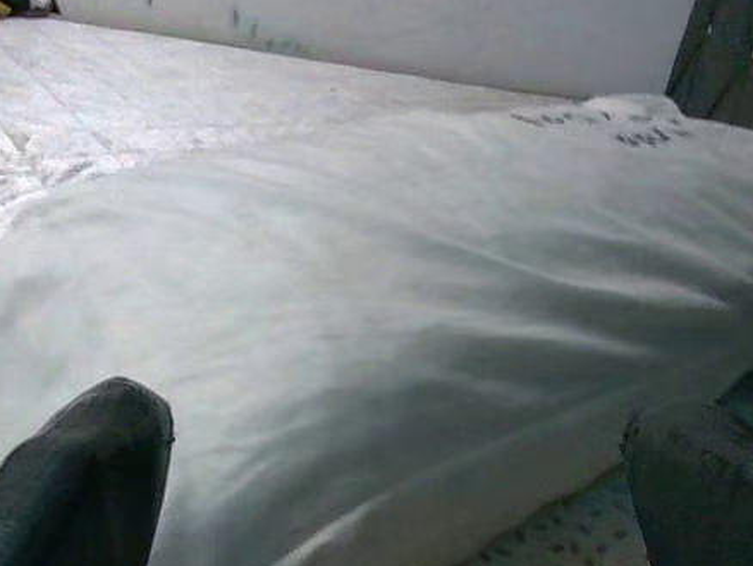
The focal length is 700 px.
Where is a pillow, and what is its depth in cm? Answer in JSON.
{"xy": [403, 326], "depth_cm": 26.7}
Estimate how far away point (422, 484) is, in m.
0.26
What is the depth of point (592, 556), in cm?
36.7
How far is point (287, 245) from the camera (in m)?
0.30
